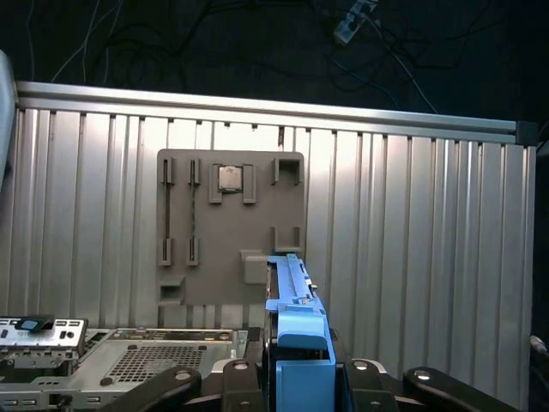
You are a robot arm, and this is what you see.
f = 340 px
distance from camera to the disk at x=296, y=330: 11.2 centimetres
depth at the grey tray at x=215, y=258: 47.6 centimetres
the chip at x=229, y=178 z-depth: 47.2 centimetres
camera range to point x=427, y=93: 141.3 centimetres
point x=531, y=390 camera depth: 53.4 centimetres
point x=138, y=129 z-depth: 47.8 centimetres
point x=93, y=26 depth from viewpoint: 127.5 centimetres
